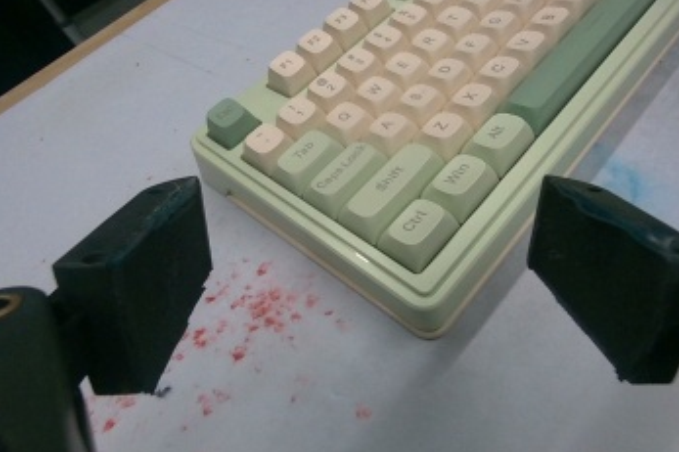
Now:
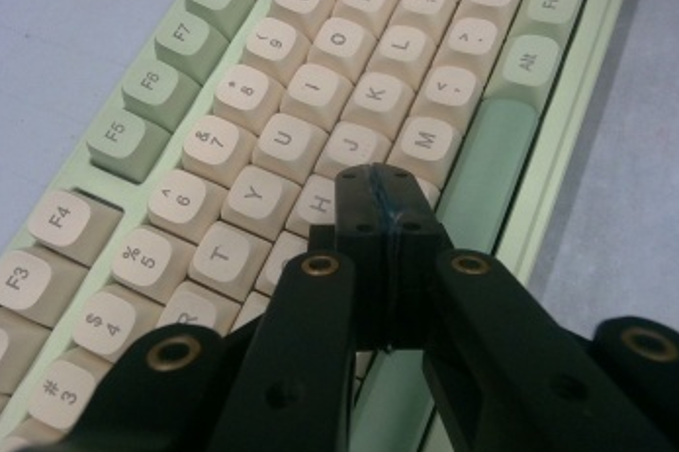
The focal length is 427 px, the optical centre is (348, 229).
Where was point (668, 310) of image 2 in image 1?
out of view
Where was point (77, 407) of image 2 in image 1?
[363, 65]
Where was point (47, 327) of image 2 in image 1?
[346, 47]
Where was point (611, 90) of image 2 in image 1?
out of view
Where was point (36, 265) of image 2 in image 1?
[351, 14]
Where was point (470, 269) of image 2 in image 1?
on the gripper
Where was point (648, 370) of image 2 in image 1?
on the gripper
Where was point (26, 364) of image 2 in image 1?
[333, 58]
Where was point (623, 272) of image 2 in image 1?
out of view
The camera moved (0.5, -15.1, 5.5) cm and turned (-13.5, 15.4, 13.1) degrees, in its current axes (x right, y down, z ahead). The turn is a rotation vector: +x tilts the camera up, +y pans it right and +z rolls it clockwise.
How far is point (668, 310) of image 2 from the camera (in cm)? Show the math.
Same point in image 1: out of view, so can't triangulate
Estimated depth ≈ 12.3 cm
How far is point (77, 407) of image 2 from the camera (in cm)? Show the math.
Same point in image 1: (363, 65)
Lens distortion: small
With the camera's turn undone = (363, 65) rotated by (13.5, -15.4, -13.1) degrees = (183, -59)
Disparity in y = -59 - 407 = -466 px
Pixels from centre = -59 - 229 = -288 px
Depth = (focal length · move down - pixels from centre · move ahead) / disparity = (427 · (-15.1) - (-288) · 5.5) / (-466) = (-6447.7 - (-1584)) / (-466) = -4863.7 / (-466) = 10.4 cm
